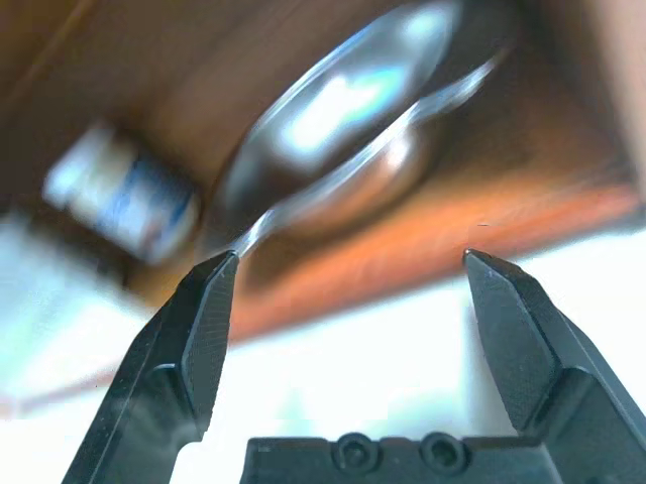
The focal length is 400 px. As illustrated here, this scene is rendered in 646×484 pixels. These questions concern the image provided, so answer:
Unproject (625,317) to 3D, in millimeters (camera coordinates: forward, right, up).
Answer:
(100, 77, -19)

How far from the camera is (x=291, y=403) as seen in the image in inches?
6.19

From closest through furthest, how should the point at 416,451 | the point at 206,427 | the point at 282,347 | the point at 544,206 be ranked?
the point at 416,451 < the point at 206,427 < the point at 544,206 < the point at 282,347

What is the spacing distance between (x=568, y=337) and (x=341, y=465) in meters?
0.046

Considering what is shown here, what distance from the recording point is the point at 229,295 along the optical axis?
0.101m

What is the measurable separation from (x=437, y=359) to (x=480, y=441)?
6.7cm

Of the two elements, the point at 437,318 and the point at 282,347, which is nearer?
the point at 437,318

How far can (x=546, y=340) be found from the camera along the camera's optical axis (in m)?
0.072

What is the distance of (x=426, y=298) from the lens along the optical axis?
138 mm

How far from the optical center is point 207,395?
3.21 inches

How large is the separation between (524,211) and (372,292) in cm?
5.9

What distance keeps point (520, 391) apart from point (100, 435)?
3.00 inches

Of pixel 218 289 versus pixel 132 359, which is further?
pixel 218 289

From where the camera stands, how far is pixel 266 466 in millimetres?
60

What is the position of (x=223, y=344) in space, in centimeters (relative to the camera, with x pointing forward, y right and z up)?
(9.4, -2.2, -2.4)

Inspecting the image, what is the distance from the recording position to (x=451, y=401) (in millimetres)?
118

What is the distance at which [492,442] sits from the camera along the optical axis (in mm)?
61
